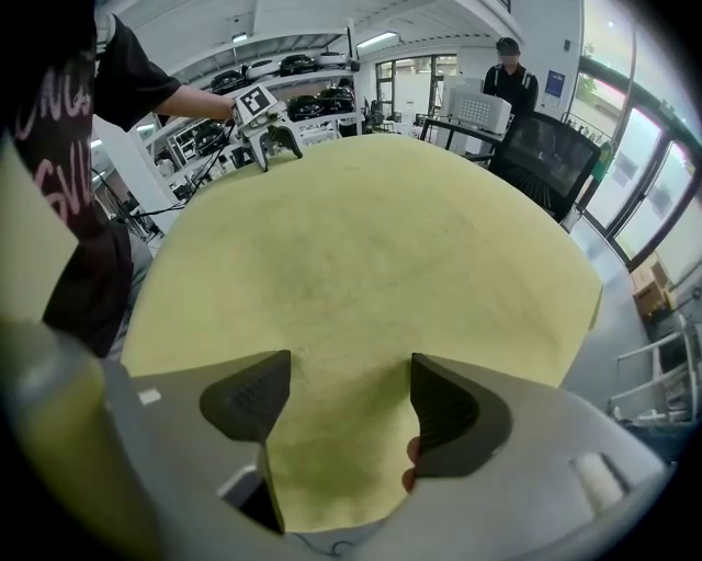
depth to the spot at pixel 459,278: 13.1 centimetres
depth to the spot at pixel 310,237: 17.6 centimetres
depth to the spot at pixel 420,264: 14.4 centimetres
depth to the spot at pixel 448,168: 26.4 centimetres
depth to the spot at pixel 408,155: 31.5 centimetres
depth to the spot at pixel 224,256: 17.5 centimetres
